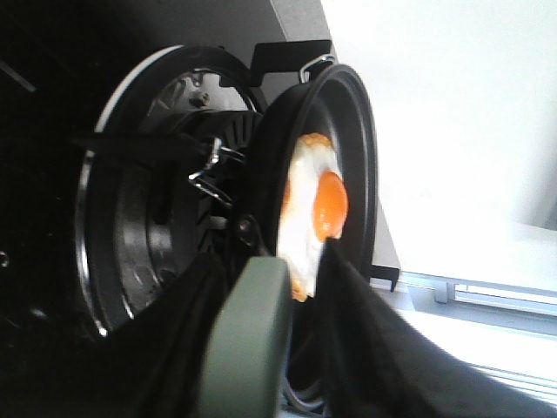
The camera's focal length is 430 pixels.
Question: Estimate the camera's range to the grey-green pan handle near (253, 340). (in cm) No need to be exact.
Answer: Maybe 8cm.

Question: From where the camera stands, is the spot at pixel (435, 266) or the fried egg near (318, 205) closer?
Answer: The nearer one is the fried egg near (318, 205).

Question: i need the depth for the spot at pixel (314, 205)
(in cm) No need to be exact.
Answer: Around 22cm.

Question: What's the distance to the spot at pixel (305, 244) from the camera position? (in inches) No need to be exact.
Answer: That's 8in.

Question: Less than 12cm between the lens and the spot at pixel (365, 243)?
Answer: No

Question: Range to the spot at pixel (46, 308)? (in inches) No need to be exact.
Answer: 7in.

